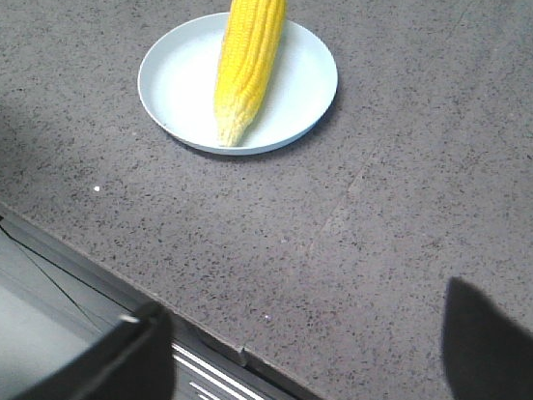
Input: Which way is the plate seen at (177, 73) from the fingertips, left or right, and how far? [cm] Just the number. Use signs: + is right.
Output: -12.6
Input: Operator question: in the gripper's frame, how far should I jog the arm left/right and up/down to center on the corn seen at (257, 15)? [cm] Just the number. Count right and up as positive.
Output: [-4.6, 7.7]
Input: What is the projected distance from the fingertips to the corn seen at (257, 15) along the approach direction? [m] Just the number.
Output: 0.366
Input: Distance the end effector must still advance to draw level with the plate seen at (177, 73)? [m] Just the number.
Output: 0.373
